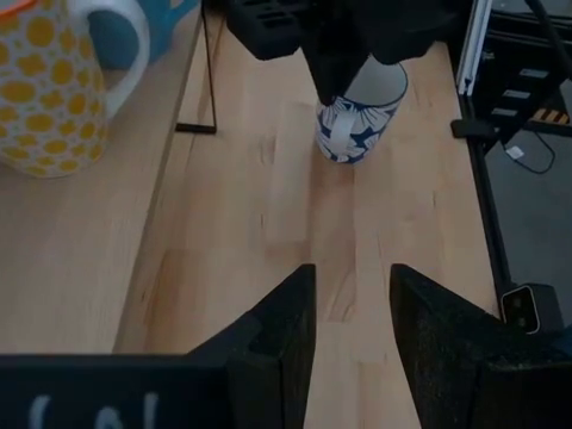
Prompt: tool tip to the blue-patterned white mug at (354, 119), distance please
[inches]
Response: 11.4 inches

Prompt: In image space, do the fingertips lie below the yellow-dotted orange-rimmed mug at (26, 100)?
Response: yes

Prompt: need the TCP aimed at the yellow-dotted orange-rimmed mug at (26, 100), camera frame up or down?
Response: up

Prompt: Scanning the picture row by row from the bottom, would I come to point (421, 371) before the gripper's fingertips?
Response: yes

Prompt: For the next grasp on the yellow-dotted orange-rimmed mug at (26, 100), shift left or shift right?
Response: left

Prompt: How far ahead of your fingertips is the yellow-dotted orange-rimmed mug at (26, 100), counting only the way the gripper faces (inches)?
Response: 3.3 inches

